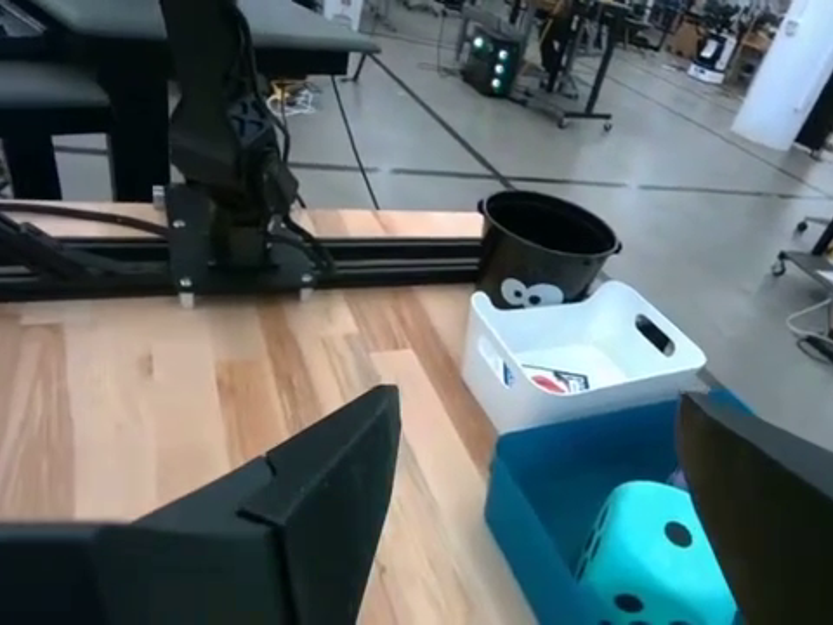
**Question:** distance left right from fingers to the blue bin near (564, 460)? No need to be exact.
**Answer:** 5 centimeters to the right

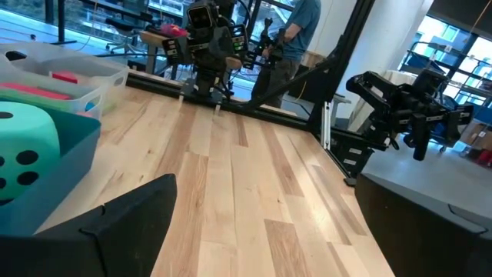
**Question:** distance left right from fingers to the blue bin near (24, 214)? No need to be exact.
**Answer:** 20 centimeters to the left

